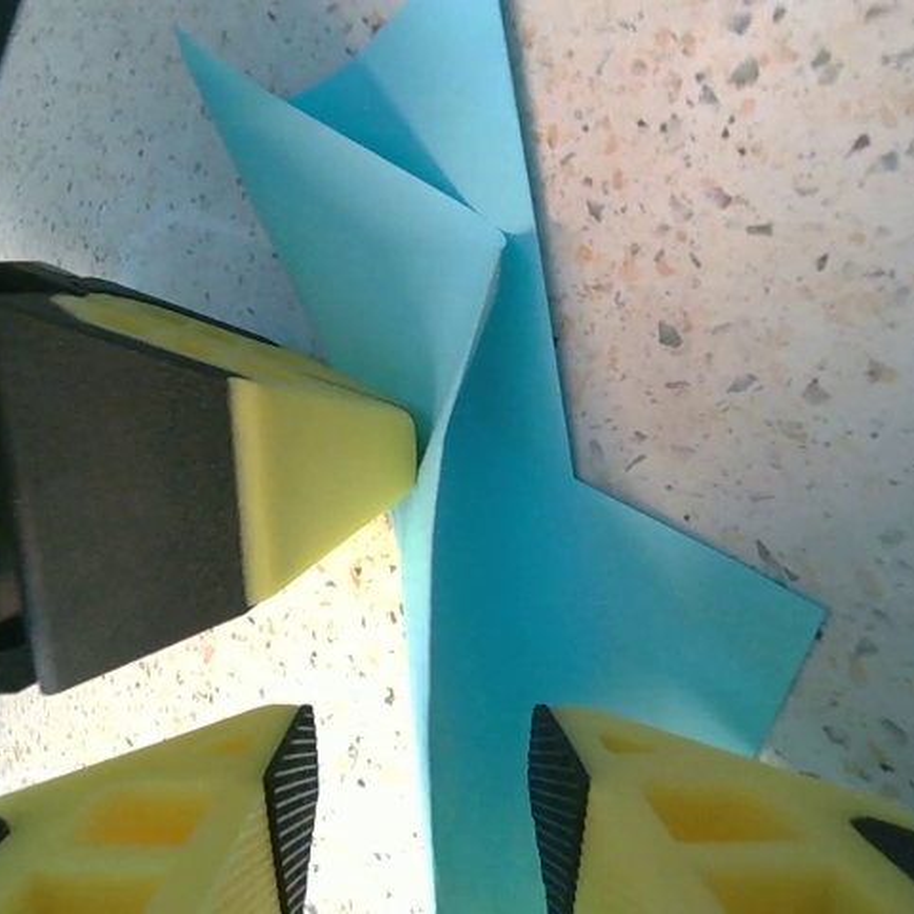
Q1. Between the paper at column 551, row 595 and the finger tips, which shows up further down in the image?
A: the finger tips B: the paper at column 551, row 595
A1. A: the finger tips

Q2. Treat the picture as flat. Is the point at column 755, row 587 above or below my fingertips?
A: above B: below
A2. A: above

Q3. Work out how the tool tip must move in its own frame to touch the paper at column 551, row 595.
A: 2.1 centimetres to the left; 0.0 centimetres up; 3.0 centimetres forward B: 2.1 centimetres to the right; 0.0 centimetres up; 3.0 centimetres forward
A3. B: 2.1 centimetres to the right; 0.0 centimetres up; 3.0 centimetres forward

